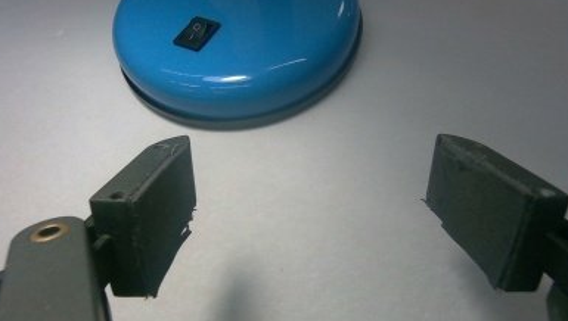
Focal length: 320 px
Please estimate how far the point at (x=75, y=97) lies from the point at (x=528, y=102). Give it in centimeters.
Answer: 24.1
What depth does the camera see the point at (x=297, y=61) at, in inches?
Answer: 6.0
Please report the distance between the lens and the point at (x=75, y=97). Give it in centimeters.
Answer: 18.0
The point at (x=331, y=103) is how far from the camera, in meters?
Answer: 0.165
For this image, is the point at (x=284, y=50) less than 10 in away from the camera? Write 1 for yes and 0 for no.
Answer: 1
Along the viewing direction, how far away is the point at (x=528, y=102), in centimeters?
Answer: 15.8
